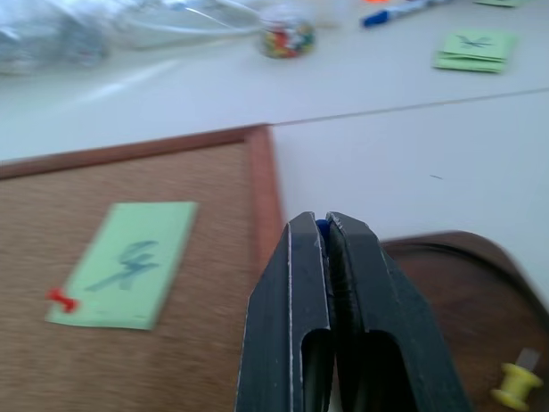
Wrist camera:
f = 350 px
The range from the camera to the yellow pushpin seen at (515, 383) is 12 centimetres.
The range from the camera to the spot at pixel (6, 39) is 40 centimetres.
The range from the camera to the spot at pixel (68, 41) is 42 centimetres.
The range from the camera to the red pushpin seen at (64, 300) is 17 centimetres.
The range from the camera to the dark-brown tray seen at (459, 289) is 15 centimetres.
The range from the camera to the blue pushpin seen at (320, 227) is 9 centimetres.
